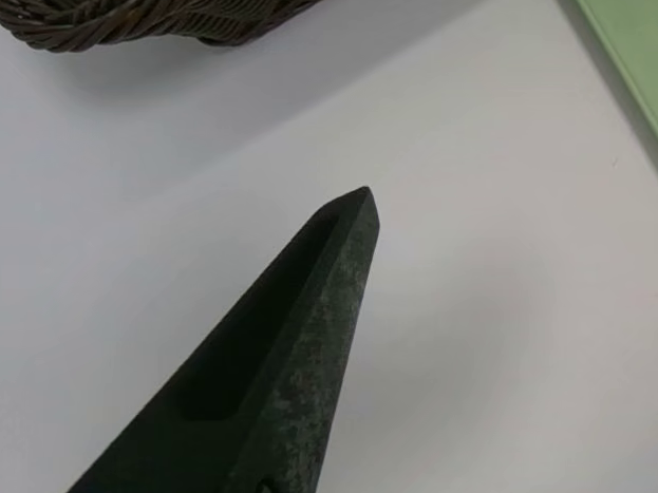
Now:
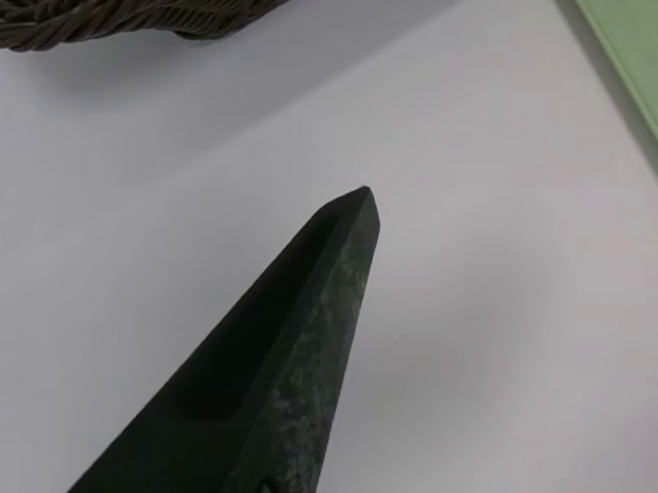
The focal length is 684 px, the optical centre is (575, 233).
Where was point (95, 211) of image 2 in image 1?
[117, 211]
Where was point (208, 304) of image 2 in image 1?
[226, 300]
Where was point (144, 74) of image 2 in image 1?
[166, 80]
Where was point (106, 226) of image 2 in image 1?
[127, 225]
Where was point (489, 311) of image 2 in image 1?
[499, 306]
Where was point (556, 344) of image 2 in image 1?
[563, 338]
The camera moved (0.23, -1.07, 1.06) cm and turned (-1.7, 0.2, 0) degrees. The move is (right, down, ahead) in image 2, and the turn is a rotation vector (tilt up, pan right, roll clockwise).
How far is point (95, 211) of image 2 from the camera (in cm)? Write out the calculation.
Same point in image 1: (117, 211)
Lens distortion: small
Corrected for the turn = (117, 211) rotated by (1.7, -0.2, 0) degrees = (113, 191)
Disparity in y = 191 − 211 = -20 px
Pixels from centre = 191 − 233 = -42 px
Depth = (focal length × move down − pixels from centre × move ahead) ÷ disparity = (684 × (-1.07) − (-42) × 1.06) ÷ (-20) = (-731.88 − (-44.52)) ÷ (-20) = -687.36 ÷ (-20) = 34.4 cm
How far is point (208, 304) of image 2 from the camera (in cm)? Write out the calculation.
Same point in image 1: (226, 300)
Lens distortion: small
Corrected for the turn = (226, 300) rotated by (1.7, -0.2, 0) degrees = (224, 280)
Disparity in y = 280 − 304 = -24 px
Pixels from centre = 280 − 233 = 47 px
Depth = (focal length × move down − pixels from centre × move ahead) ÷ disparity = (684 × (-1.07) − 47 × 1.06) ÷ (-24) = (-731.88 − 49.82) ÷ (-24) = -781.7 ÷ (-24) = 32.6 cm
